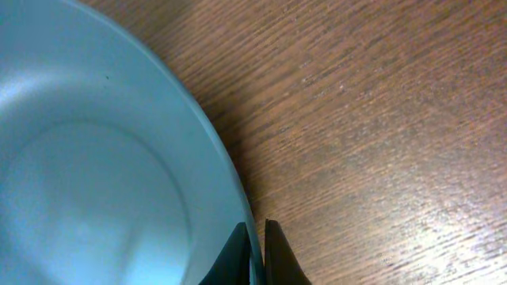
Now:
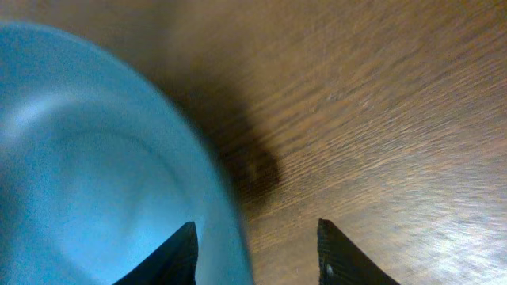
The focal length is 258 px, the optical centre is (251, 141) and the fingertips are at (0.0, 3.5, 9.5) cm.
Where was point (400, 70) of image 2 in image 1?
[377, 49]
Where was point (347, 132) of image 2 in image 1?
[323, 117]
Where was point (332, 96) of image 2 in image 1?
[306, 78]
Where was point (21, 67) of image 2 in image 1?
out of view
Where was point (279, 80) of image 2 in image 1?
[251, 62]
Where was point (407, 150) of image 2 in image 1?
[386, 134]
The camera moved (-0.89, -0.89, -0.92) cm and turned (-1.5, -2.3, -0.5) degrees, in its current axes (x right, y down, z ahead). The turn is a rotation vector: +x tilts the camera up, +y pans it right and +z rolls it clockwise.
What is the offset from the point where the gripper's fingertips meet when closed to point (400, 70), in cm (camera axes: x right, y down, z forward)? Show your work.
In image 1: (377, 49)
Lens distortion: small
Corrected for the turn = (377, 49) rotated by (1.5, 2.3, 0.5) degrees = (392, 40)
Parallax in y = 40 - 70 = -30 px
Pixels from centre = 40 - 141 = -101 px
Depth = (focal length × move down - pixels from centre × move ahead) / parallax = (258 × (-0.89) - (-101) × (-0.92)) / (-30) = (-229.62 - 92.92) / (-30) = -322.54 / (-30) = 10.8 cm
Right of the camera = (x - centre x) × depth / focal length = (400 - 251) × 10.8 / 258 = 6.2 cm
Down from the camera = (y - centre y) × depth / focal length = (70 - 141) × 10.8 / 258 = -3.0 cm
Offset = (right, down, depth) - fingertips = (6.2, -3.0, 10.8) - (0.0, 3.5, 9.5) = (6.2, -6.5, 1.3) cm
If I closed now, would that point be between the fingertips? no
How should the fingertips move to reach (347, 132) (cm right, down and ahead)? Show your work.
In image 1: (323, 117)
Lens distortion: small
Corrected for the turn = (323, 117) rotated by (1.5, 2.3, 0.5) degrees = (335, 111)
Parallax in y = 111 - 132 = -21 px
Pixels from centre = 111 - 141 = -30 px
Depth = (focal length × move down - pixels from centre × move ahead) / parallax = (258 × (-0.89) - (-30) × (-0.92)) / (-21) = (-229.62 - 27.6) / (-21) = -257.22 / (-21) = 12.2 cm
Right of the camera = (x - centre x) × depth / focal length = (347 - 251) × 12.2 / 258 = 4.5 cm
Down from the camera = (y - centre y) × depth / focal length = (132 - 141) × 12.2 / 258 = -0.4 cm
Offset = (right, down, depth) - fingertips = (4.5, -0.4, 12.2) - (0.0, 3.5, 9.5) = (4.5, -3.9, 2.7) cm
If I closed now, would that point be between the fingertips? no
